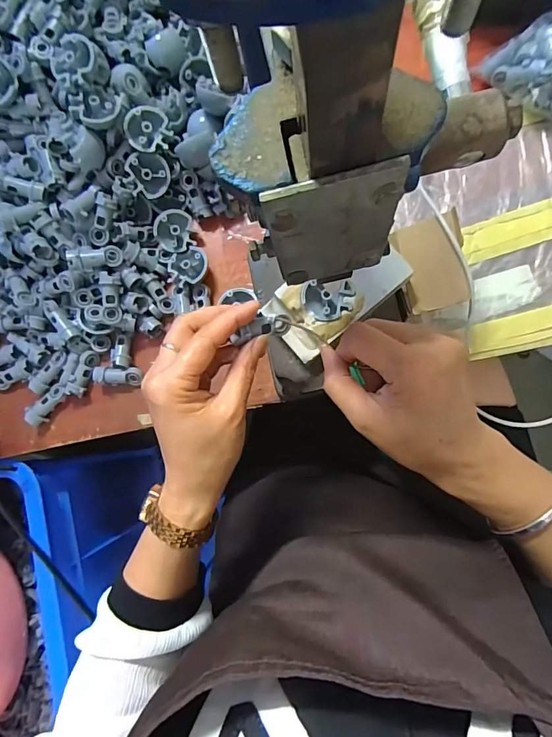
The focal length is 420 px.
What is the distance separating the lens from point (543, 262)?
0.358m

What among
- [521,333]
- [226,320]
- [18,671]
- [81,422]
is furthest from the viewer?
[18,671]

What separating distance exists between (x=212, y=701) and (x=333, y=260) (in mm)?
219

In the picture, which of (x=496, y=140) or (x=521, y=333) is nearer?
(x=496, y=140)

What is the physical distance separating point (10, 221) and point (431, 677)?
0.415 metres

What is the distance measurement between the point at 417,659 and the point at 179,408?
17.2cm

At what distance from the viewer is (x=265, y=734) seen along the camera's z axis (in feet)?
0.581

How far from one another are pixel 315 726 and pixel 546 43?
49.7 centimetres

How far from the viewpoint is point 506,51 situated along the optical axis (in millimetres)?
364

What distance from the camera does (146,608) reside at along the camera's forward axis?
286 mm

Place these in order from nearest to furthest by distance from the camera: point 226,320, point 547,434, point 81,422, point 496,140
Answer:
point 496,140 → point 226,320 → point 81,422 → point 547,434

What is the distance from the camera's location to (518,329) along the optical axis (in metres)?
0.352

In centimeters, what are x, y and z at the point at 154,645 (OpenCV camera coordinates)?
(-8.2, 18.7, 28.2)

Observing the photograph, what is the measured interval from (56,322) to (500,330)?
1.269 feet

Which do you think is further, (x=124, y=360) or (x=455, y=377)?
(x=124, y=360)

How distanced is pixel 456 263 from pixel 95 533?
0.467m

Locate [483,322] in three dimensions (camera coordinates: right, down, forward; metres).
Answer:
(0.176, -0.039, 0.355)

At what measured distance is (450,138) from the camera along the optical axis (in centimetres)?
17.5

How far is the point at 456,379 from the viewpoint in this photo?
9.18 inches

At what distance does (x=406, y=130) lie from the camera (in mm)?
138

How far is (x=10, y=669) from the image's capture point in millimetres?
438

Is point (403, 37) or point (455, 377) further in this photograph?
point (403, 37)

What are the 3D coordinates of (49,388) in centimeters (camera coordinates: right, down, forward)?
(-21.1, 1.9, 38.8)
